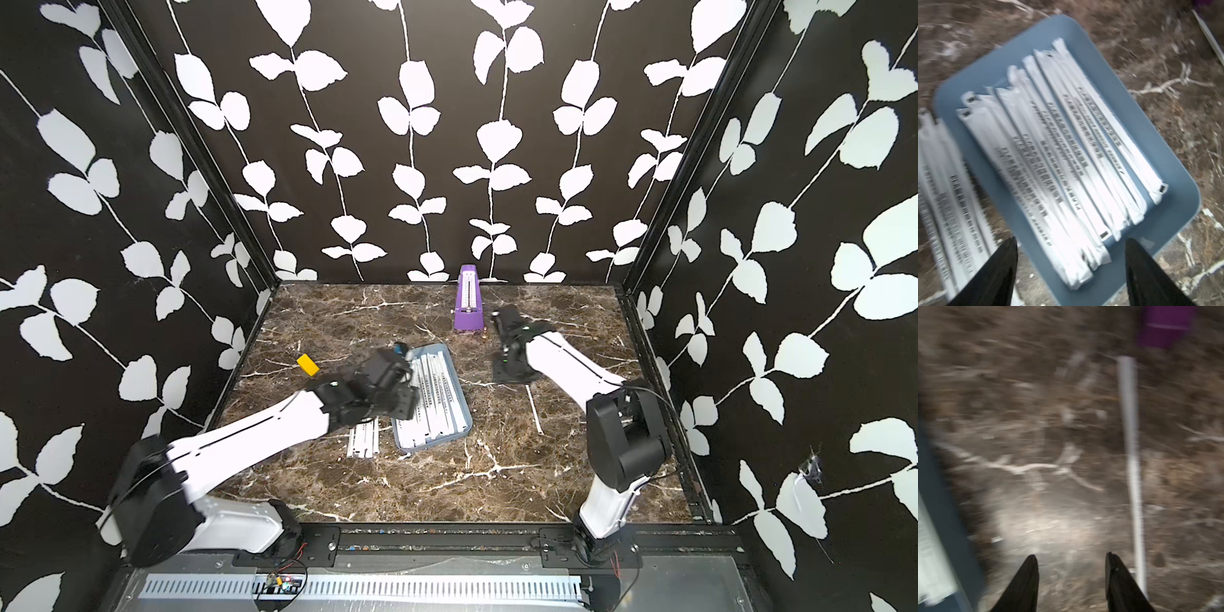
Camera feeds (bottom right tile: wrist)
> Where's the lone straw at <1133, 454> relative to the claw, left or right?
The lone straw at <1133, 454> is positioned to the gripper's right.
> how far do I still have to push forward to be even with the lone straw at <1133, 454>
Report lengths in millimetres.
For the fingertips to be even with the lone straw at <1133, 454>, the arm must advance 88 millimetres.
